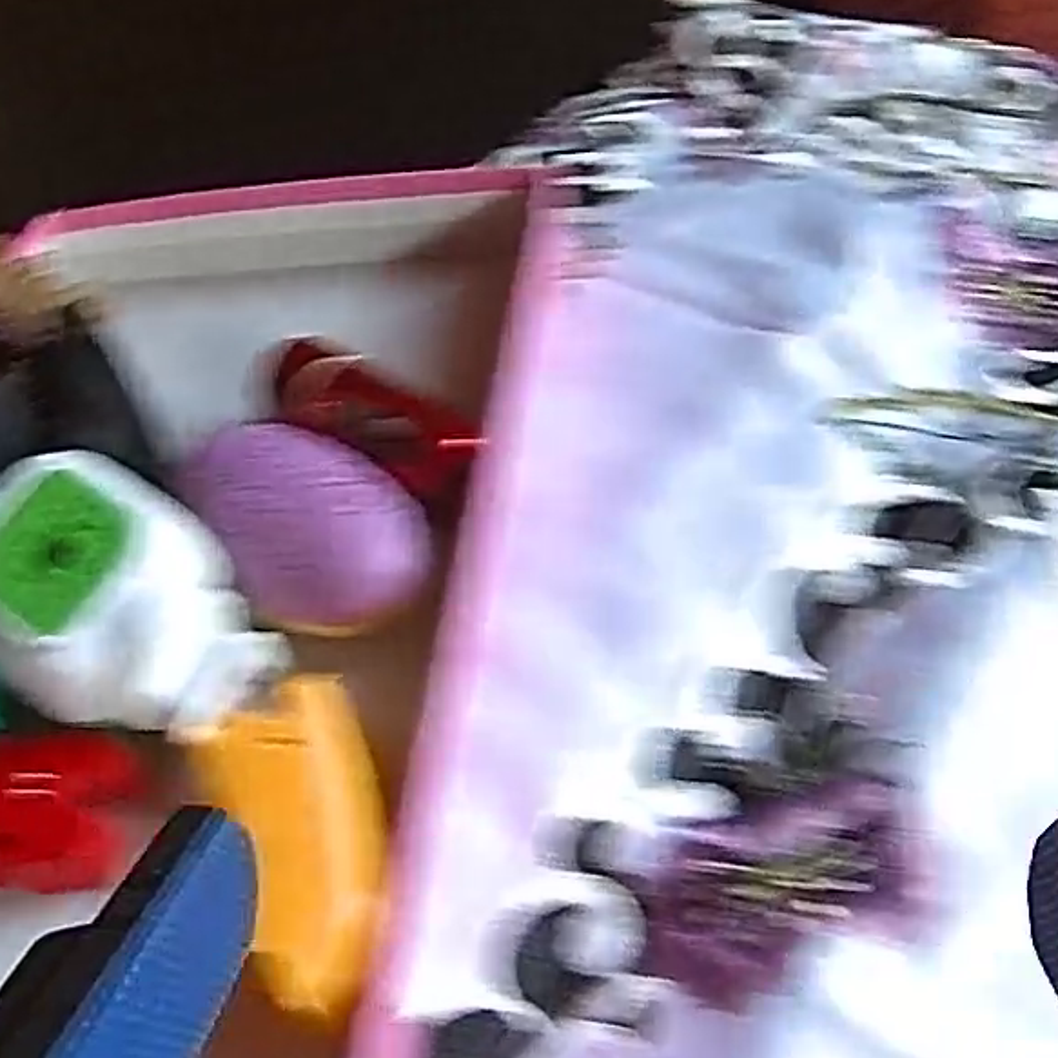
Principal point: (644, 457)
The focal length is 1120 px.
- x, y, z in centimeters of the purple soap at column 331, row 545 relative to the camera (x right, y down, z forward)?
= (-6.5, 0.7, 23.0)
